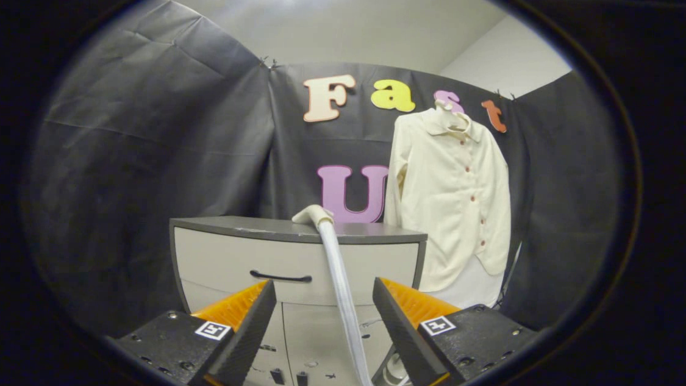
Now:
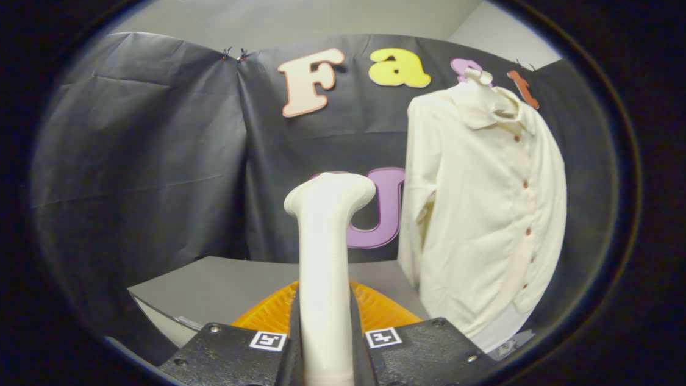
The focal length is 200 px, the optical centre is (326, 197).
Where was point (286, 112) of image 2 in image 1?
[306, 118]
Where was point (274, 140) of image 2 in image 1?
[291, 137]
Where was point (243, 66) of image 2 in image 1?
[272, 75]
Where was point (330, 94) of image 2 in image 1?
[341, 109]
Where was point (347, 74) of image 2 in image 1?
[355, 96]
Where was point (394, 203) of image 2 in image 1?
[380, 192]
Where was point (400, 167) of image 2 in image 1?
[386, 165]
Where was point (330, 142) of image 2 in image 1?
[336, 144]
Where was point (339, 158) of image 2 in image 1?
[342, 156]
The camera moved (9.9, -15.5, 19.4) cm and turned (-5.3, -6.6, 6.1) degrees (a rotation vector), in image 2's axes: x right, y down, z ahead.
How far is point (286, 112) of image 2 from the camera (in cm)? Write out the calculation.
Same point in image 1: (306, 118)
Lens distortion: too large to triangulate
Estimated depth: about 67.4 cm
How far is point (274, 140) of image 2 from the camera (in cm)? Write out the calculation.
Same point in image 1: (291, 137)
Lens distortion: too large to triangulate
Estimated depth: about 68.6 cm
